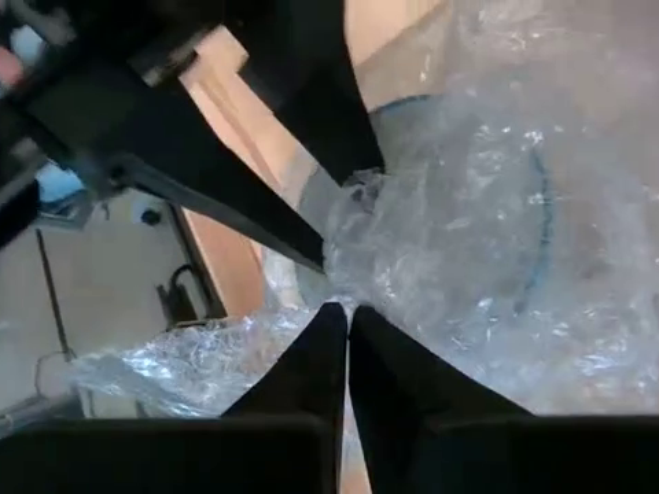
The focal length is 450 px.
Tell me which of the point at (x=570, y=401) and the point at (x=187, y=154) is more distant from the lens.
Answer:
the point at (x=570, y=401)
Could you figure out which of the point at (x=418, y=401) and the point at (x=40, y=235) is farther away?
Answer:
the point at (x=40, y=235)
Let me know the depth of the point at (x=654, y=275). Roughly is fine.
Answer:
~18 cm
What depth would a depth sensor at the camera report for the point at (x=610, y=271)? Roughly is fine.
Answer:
~18 cm
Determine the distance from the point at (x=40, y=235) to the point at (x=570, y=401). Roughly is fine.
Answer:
~285 cm
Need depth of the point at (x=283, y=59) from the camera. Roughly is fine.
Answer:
~13 cm
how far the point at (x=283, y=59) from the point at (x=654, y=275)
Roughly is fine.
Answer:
~16 cm
